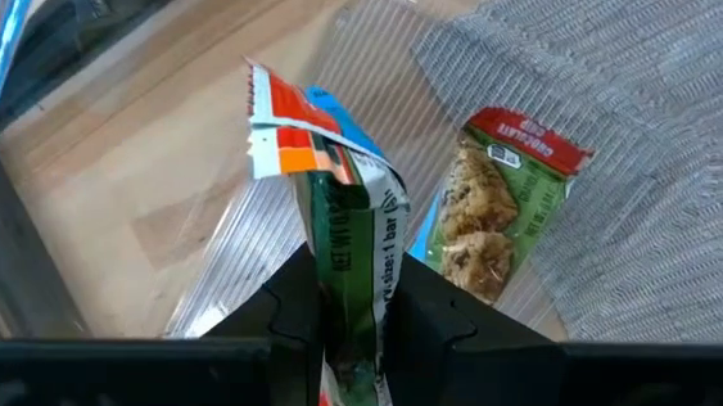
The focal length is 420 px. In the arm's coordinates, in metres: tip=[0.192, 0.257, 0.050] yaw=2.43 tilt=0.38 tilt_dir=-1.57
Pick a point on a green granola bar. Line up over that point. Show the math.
Green granola bar: pixel (343, 213)
Where the gripper would land: (353, 258)
Gap right in the picture ≈ 0.006 m (measured in the arm's xy plane; from this camera angle, the point appears left of the landing spot)
Gap up in the picture ≈ 0.017 m
Picture right, in the arm's axes = (cos(yaw), sin(yaw)) = (cos(2.43), sin(2.43)) = (-0.757, 0.653)
Picture up, in the arm's axes = (-sin(yaw), cos(yaw)) = (-0.653, -0.757)
Move = gap right × picture right + gap up × picture up = 0.006 × (-0.757, 0.653) + 0.017 × (-0.653, -0.757) = (-0.016, -0.009) m
Goal = tip + move = (0.192, 0.257) + (-0.016, -0.009) = (0.176, 0.248) m
Length of the move = √((-0.016)² + (-0.009)²) = 0.018 m
Lined up before moving (within 0.02 m)? 0.018 < 0.02, so yes
